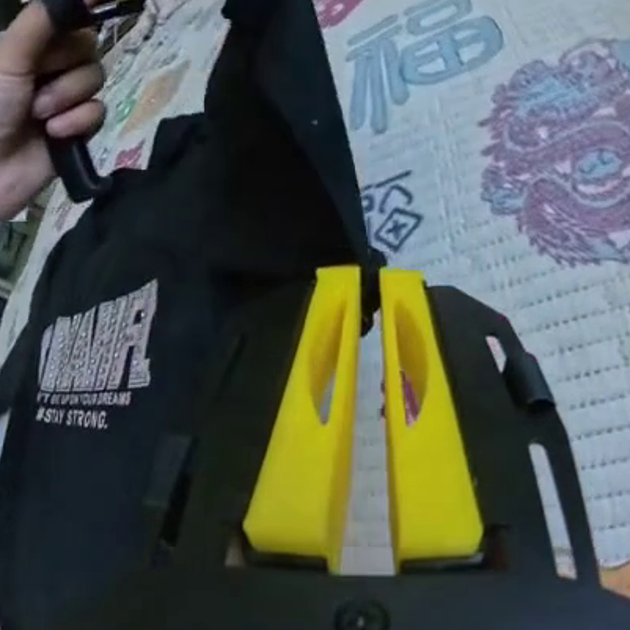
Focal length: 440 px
At what distance from the camera does pixel column 448, row 69 appear, in cm? Answer: The distance from the camera to pixel column 448, row 69 comes out to 30.1 cm.
Say how much deeper pixel column 117, row 285 sits than pixel column 371, row 437. (in cm) Answer: Relative to pixel column 371, row 437, pixel column 117, row 285 is further back by 27.4 cm.
camera to pixel column 25, row 319 distance pls
(in cm) Answer: Pixel column 25, row 319 sits 78.7 cm from the camera.
Compute the depth of pixel column 135, row 201 in camera coordinates. (in cm) Answer: The distance between the lens and pixel column 135, row 201 is 56.2 cm.
How far away from the viewer does pixel column 591, row 195 sit, in cm? Answer: The distance between the lens and pixel column 591, row 195 is 20.1 cm.
How far is pixel column 25, row 319 from pixel column 591, row 195, in cm? Answer: Pixel column 25, row 319 and pixel column 591, row 195 sit about 93.8 cm from each other.
Quick one: depth of pixel column 87, row 505, in cm? Answer: Pixel column 87, row 505 has a depth from the camera of 40.9 cm.
